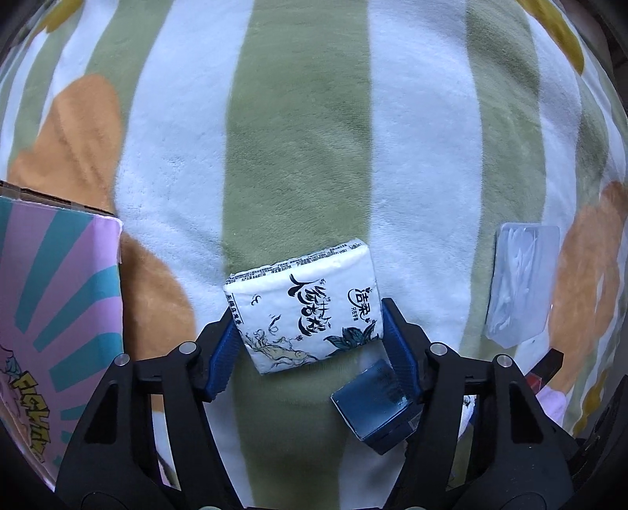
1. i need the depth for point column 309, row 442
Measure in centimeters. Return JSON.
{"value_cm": 10.8}
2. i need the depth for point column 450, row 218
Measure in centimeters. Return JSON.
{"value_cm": 10.4}
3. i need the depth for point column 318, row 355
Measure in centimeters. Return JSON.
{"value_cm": 9.5}
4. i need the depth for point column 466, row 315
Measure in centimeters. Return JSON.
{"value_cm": 11.1}
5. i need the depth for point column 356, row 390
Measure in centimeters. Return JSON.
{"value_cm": 10.1}
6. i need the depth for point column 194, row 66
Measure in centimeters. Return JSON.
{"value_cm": 8.9}
